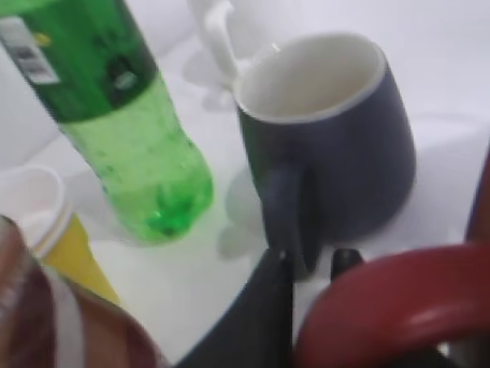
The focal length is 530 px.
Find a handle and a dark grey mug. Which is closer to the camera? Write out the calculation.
Handle: pixel (395, 307), depth ≈ 6.7 cm
Dark grey mug: pixel (326, 129), depth ≈ 23.4 cm
Compare the depths: 6.7 < 23.4
Answer: handle
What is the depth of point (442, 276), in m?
0.07
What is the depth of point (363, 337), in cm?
6.6
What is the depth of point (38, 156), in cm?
43.4
